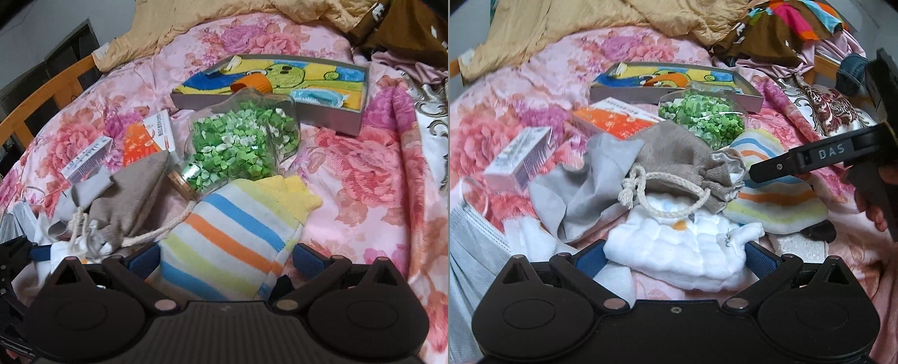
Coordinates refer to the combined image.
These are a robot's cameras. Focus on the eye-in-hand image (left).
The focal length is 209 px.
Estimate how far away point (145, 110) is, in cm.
40.9
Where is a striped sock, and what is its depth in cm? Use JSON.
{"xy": [232, 235], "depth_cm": 16.0}
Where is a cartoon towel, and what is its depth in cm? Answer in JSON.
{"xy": [280, 81], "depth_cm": 38.6}
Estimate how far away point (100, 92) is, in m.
0.43
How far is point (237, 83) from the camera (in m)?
0.34
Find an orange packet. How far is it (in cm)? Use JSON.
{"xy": [139, 145], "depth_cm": 27.2}
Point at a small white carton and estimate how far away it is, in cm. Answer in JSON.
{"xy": [86, 159], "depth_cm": 30.0}
